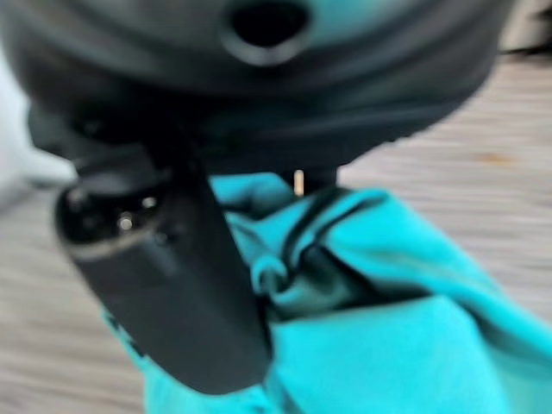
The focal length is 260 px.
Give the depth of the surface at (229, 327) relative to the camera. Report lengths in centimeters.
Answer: approximately 7 cm
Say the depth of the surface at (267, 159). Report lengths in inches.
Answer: approximately 3 in
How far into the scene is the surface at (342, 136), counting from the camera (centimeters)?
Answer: approximately 6 cm
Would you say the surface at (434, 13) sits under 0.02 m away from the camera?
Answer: no
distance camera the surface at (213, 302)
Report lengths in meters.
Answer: approximately 0.07 m
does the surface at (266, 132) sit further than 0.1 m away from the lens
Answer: no
